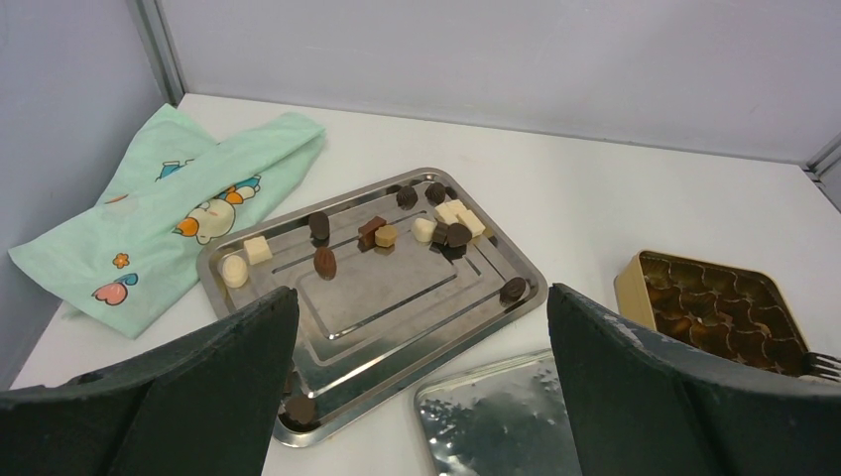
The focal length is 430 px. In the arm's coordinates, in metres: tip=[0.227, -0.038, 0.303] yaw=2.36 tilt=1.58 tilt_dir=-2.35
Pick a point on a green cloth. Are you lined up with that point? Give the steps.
Green cloth: pixel (112, 260)
Going straight down, the gripper lands at: (376, 475)
Offset right in the picture ≈ -0.286 m
Offset up in the picture ≈ 0.182 m
Picture right, in the arm's axes = (cos(yaw), sin(yaw)) = (cos(2.36), sin(2.36)) = (-0.710, 0.704)
Picture up, in the arm's axes = (-sin(yaw), cos(yaw)) = (-0.704, -0.710)
Move = offset right * picture right + offset up * picture up = -0.286 * (-0.710, 0.704) + 0.182 * (-0.704, -0.710) = (0.075, -0.331) m
Goal = tip + move = (0.227, -0.038) + (0.075, -0.331) = (0.302, -0.369) m
Distance to move = sqrt(0.075^2 + (-0.331)^2) = 0.339 m
Lined up (within 0.02 m)? 0.339 >= 0.02, so no
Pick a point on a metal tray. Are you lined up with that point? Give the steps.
Metal tray: pixel (407, 306)
Going straight down, the gripper lands at: (376, 475)
Offset right in the picture ≈ 0.021 m
Offset up in the picture ≈ 0.172 m
Picture right, in the arm's axes = (cos(yaw), sin(yaw)) = (cos(2.36), sin(2.36)) = (-0.710, 0.704)
Picture up, in the arm's axes = (-sin(yaw), cos(yaw)) = (-0.704, -0.710)
Move = offset right * picture right + offset up * picture up = 0.021 * (-0.710, 0.704) + 0.172 * (-0.704, -0.710) = (-0.136, -0.107) m
Goal = tip + move = (0.227, -0.038) + (-0.136, -0.107) = (0.091, -0.145) m
Distance to move = sqrt((-0.136)^2 + (-0.107)^2) = 0.173 m
Lined up (within 0.02 m)? 0.173 >= 0.02, so no
